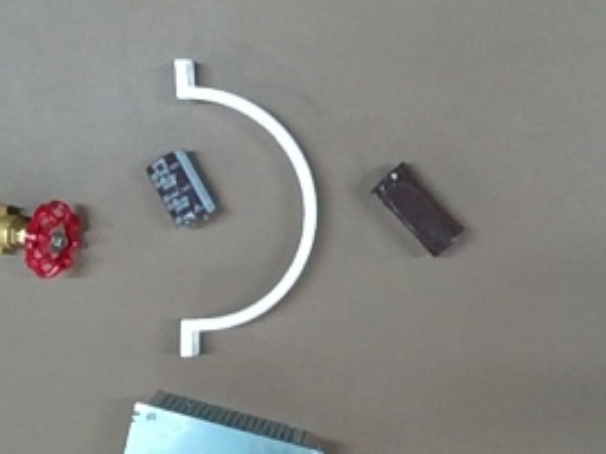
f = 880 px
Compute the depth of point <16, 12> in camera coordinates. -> 60.4 centimetres.
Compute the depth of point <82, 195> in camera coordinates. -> 61.0 centimetres.
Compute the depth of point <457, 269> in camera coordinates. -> 59.5 centimetres.
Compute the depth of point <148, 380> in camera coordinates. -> 61.7 centimetres.
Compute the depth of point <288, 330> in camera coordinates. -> 60.7 centimetres.
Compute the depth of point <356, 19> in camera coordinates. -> 58.8 centimetres.
